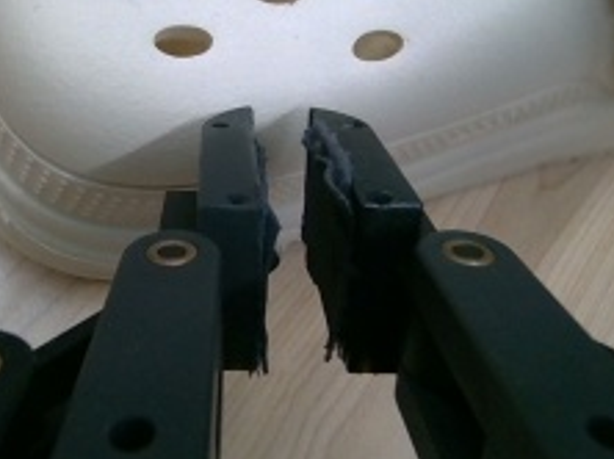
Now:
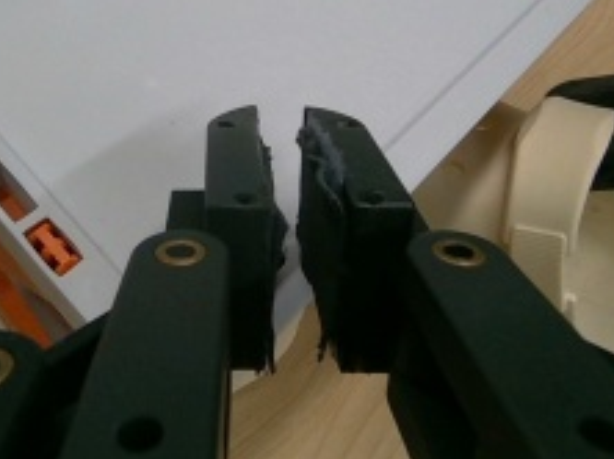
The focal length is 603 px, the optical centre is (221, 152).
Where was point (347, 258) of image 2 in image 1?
on the gripper
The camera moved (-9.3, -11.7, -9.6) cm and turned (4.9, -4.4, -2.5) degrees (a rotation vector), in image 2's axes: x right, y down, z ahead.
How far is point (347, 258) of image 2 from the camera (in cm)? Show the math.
In image 1: it moves with the camera, so can't triangulate
Depth ~ 7.2 cm
